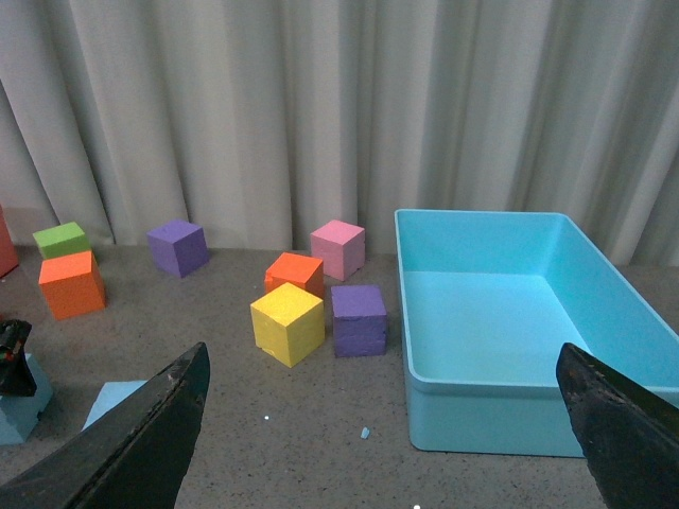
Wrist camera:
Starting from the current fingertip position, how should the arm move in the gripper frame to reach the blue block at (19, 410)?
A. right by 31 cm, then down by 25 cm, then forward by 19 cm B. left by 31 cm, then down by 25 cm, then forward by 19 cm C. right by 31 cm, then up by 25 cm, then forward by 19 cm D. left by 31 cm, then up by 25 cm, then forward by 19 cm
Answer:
B. left by 31 cm, then down by 25 cm, then forward by 19 cm
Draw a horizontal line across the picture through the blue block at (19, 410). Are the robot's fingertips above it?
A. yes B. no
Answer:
A. yes
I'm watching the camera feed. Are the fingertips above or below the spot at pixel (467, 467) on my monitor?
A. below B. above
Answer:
B. above
